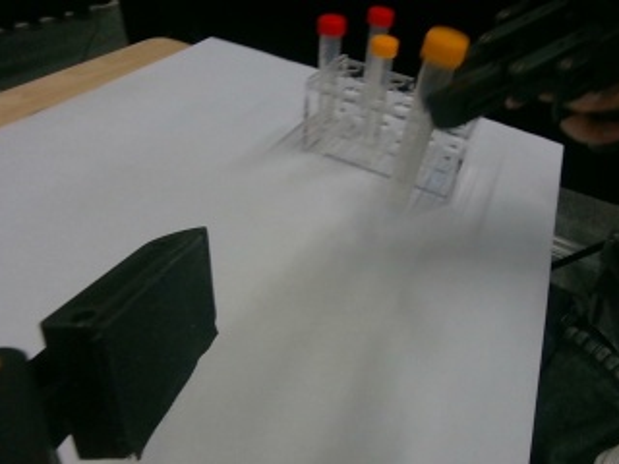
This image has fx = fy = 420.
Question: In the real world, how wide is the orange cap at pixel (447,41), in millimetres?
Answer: 21 mm

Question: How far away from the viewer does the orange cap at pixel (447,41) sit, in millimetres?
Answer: 202 mm

